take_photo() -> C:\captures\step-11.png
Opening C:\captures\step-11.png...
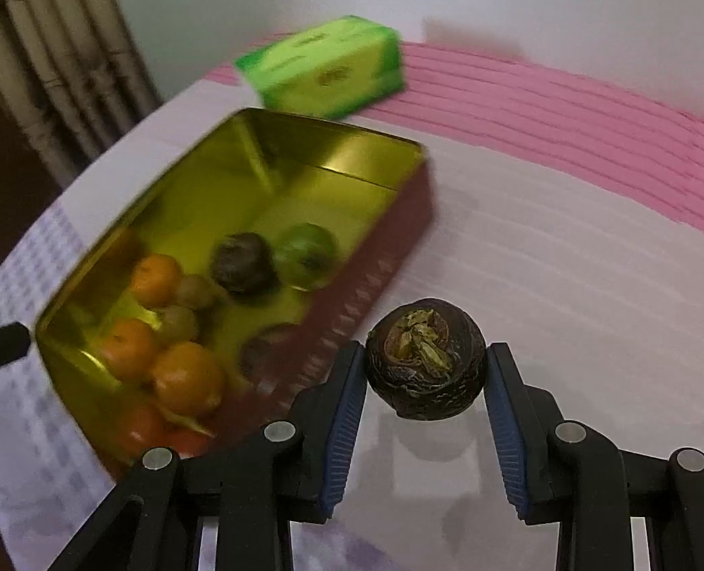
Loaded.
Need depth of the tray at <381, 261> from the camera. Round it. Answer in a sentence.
The camera sees the tray at <381, 261> at a depth of 21 cm.
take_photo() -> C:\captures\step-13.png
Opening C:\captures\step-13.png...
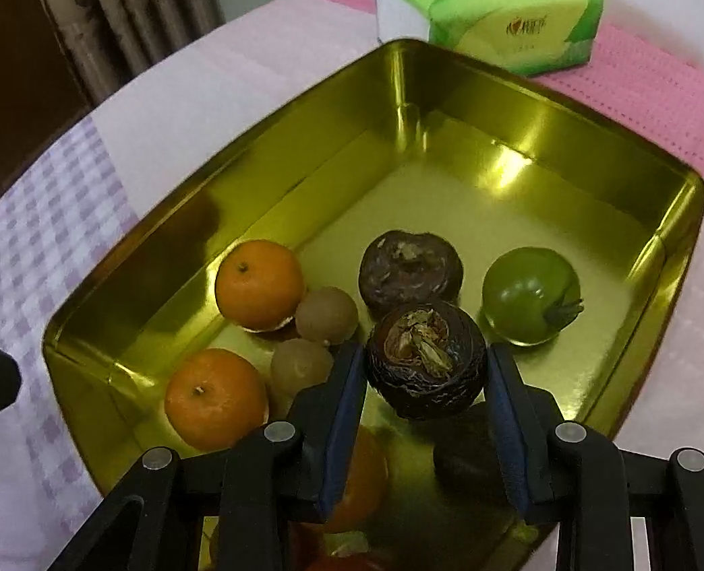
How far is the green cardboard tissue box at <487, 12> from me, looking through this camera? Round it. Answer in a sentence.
By my estimate, the green cardboard tissue box at <487, 12> is 19 cm from the camera.
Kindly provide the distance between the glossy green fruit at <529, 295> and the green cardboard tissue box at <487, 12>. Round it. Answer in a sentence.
The 3D distance between the glossy green fruit at <529, 295> and the green cardboard tissue box at <487, 12> comes to 17 cm.
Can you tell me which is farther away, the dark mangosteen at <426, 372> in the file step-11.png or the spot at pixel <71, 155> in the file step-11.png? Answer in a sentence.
Checking the dark mangosteen at <426, 372> in the file step-11.png against the spot at pixel <71, 155> in the file step-11.png, the farther from the camera turns out to be the spot at pixel <71, 155> in the file step-11.png.
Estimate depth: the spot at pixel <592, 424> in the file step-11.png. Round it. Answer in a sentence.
The spot at pixel <592, 424> in the file step-11.png has a depth from the camera of 16 cm.
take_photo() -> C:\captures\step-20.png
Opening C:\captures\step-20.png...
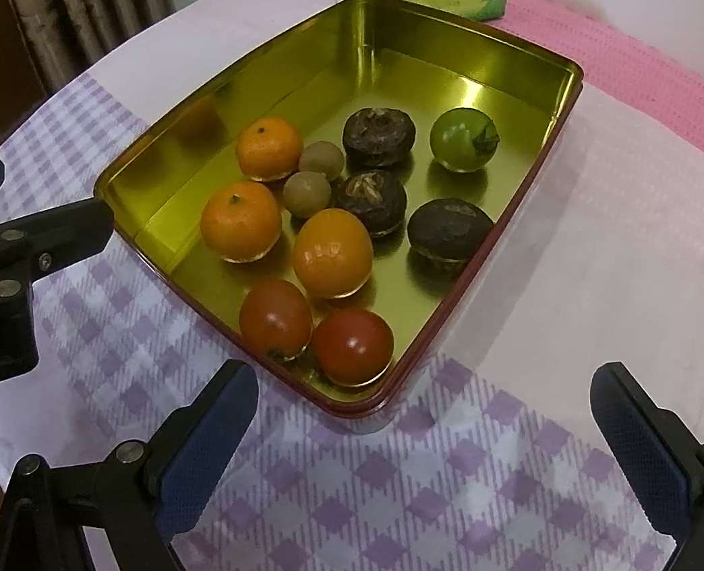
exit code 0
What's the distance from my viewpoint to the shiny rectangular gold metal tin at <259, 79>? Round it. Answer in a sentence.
From the lens, the shiny rectangular gold metal tin at <259, 79> is about 23 cm away.
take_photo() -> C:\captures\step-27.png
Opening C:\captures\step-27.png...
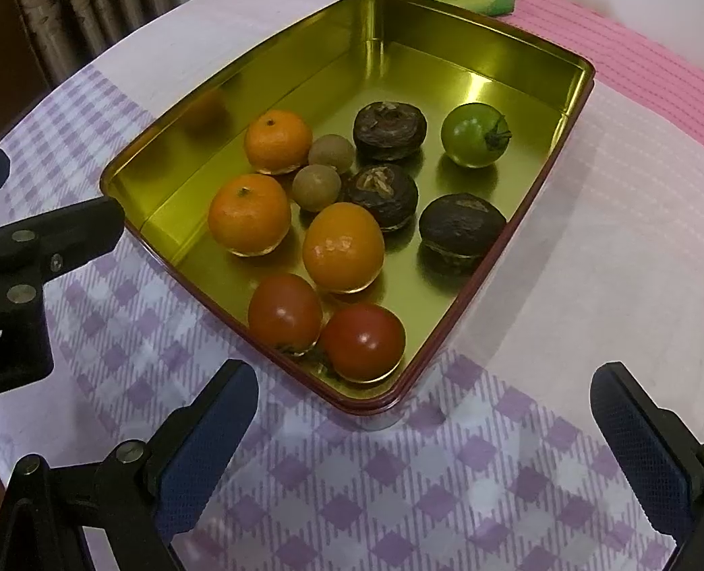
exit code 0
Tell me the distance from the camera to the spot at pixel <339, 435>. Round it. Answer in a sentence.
The scene depth at the spot at pixel <339, 435> is 16 cm.
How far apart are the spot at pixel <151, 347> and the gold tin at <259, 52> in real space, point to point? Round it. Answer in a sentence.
Going straight from the spot at pixel <151, 347> to the gold tin at <259, 52> covers 17 cm.
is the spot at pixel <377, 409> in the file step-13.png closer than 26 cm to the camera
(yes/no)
yes
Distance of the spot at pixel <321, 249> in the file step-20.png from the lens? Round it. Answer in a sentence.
The camera sees the spot at pixel <321, 249> in the file step-20.png at a depth of 17 cm.
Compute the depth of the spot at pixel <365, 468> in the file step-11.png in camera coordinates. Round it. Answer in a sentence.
Along the camera's viewing axis, the spot at pixel <365, 468> in the file step-11.png is 18 cm out.
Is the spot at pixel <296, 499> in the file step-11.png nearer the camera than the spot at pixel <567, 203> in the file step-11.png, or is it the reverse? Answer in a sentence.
Between the spot at pixel <296, 499> in the file step-11.png and the spot at pixel <567, 203> in the file step-11.png, the lens is nearest to the spot at pixel <296, 499> in the file step-11.png.
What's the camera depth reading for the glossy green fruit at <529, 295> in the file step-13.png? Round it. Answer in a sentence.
The range from the camera to the glossy green fruit at <529, 295> in the file step-13.png is 13 cm.
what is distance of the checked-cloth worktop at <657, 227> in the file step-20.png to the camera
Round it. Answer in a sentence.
The distance from the camera to the checked-cloth worktop at <657, 227> in the file step-20.png is 20 cm.
